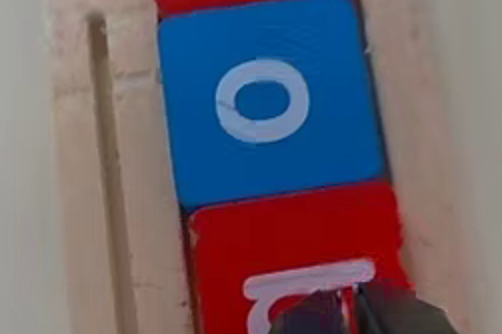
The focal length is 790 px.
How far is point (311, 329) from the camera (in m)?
0.079
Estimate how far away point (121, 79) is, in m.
0.123
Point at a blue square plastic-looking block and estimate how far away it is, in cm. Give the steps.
Pixel: (269, 91)
Opposite edges: (166, 115), (369, 81)
Span in the image = √((369 − 166)² + (115 − 81)²) = 206 px
Real span ≈ 3.1 cm
Depth = focal length × real span / span in the image = 790 × 3.1 / 206 = 11.9 cm
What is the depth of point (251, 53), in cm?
12.0
